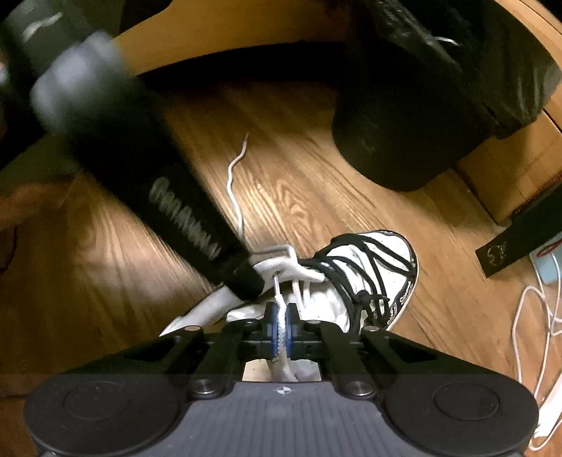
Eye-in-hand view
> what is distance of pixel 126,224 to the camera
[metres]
0.264 metres
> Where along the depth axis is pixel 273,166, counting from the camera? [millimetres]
333 millimetres
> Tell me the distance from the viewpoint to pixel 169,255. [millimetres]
258 millimetres
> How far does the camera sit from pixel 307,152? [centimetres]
35.7 centimetres
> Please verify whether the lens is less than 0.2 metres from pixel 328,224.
no
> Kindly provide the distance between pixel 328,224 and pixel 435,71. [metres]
0.211 metres
